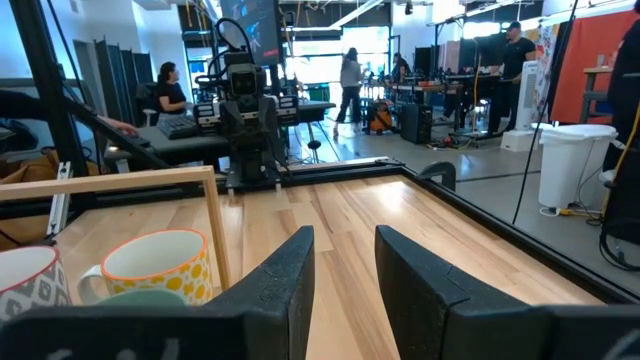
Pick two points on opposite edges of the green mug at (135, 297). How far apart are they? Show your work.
Actual size ≈ 5.2 cm
Edge pixels: (108, 297), (182, 297)
Apparent size = 182 - 108 = 74 px
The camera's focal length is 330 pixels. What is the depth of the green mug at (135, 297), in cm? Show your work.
Distance = focal length * actual size / apparent size = 330 * 5.2 / 74 = 23.2 cm
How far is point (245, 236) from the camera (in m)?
0.542
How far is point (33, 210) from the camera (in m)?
0.664
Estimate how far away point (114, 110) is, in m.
3.682
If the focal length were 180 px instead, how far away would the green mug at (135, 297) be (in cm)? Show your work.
Distance = focal length * actual size / apparent size = 180 * 5.2 / 74 = 12.6 cm
